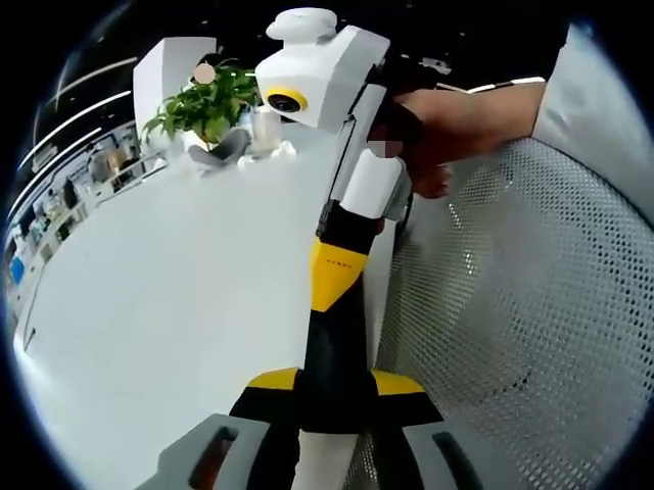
The point at 260,331 is at a depth of 14.7 cm.
The point at 192,231 is at a depth of 24.6 cm.
distance from the point at 260,331 to the point at 236,148 is roughly 54.9 cm
In this image, the depth of the point at 236,148 is roughly 48.8 cm.
